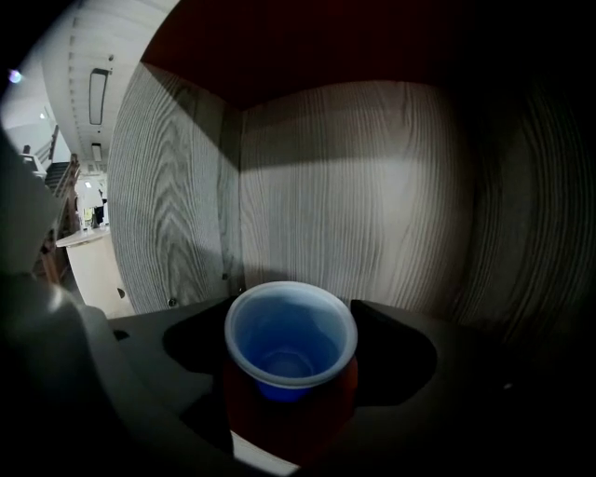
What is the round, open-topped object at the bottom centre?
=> A plastic cup
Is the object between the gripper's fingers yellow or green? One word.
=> Blue
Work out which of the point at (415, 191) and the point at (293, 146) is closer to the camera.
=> the point at (415, 191)
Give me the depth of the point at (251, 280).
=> about 7.2 in
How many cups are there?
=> There is one cup.
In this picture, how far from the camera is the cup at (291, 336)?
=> about 4.3 in
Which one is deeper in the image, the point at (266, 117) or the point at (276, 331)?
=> the point at (266, 117)
